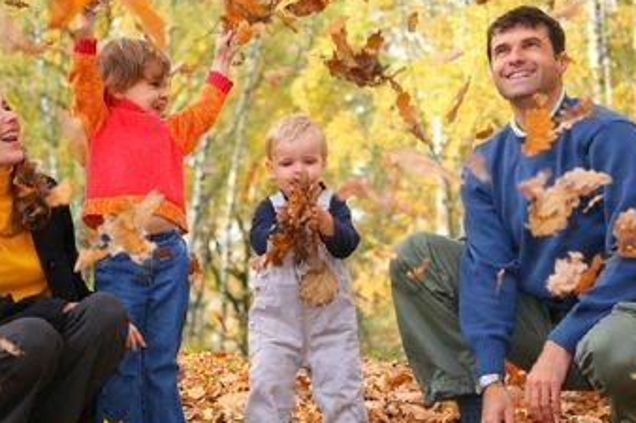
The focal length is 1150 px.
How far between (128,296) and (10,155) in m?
0.72

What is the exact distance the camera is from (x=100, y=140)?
435cm

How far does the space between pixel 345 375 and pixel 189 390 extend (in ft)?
6.34

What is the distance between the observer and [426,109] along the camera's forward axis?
17.7 m

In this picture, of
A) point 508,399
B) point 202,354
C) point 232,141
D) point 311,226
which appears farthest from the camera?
point 232,141

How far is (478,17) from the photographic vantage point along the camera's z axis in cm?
1570

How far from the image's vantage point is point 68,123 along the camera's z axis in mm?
3397

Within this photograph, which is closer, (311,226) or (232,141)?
(311,226)

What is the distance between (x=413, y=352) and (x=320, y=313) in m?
0.52

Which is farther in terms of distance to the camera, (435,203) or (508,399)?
(435,203)

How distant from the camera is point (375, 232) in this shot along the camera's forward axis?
87.3ft

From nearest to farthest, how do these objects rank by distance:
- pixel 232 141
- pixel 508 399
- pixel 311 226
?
pixel 508 399 < pixel 311 226 < pixel 232 141

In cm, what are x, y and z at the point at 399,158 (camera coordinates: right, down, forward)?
(24, -15, 333)

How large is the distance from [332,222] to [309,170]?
0.21 metres

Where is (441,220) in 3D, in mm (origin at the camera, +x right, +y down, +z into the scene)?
(2117, 160, 19775)

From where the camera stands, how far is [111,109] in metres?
4.41

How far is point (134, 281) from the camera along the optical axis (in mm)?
4218

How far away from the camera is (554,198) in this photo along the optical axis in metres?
3.40

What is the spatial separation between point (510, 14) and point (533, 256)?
77 cm

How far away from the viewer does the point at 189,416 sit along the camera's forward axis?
511 cm

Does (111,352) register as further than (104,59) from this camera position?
No

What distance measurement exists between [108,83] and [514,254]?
176cm

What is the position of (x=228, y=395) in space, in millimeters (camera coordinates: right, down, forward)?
(-432, 891, 5585)
